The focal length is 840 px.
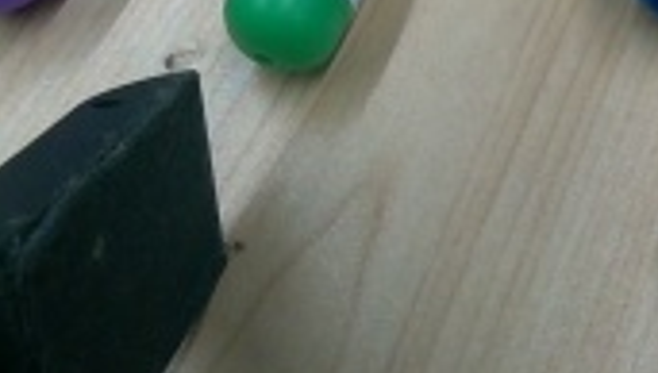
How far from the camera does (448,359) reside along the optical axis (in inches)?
3.76

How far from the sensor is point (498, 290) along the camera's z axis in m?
0.10

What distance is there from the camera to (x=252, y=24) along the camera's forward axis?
0.338ft

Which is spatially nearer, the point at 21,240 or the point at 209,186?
the point at 21,240

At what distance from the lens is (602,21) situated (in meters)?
0.11

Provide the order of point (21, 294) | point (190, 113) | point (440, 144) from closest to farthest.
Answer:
point (21, 294), point (190, 113), point (440, 144)

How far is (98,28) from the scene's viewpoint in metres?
0.12

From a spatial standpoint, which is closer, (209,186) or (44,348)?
(44,348)

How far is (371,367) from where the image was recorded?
97 millimetres

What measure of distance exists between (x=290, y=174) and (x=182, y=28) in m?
0.03

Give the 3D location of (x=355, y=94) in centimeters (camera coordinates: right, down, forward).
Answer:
(0.4, -1.2, 11.0)

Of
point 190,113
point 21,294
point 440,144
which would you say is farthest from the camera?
point 440,144

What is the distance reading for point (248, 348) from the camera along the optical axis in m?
0.10

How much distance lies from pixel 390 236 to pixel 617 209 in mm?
28

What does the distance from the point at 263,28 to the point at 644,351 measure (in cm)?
5.9

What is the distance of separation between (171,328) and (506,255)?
39mm

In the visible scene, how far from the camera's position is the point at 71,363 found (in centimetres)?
6.8

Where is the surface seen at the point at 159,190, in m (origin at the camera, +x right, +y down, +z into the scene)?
(-0.015, 0.000, 0.080)

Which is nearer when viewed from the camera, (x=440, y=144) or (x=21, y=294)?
(x=21, y=294)

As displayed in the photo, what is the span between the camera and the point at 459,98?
10.7cm

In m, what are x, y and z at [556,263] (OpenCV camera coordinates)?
(0.027, 0.009, 0.097)

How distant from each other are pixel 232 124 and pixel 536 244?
0.04m
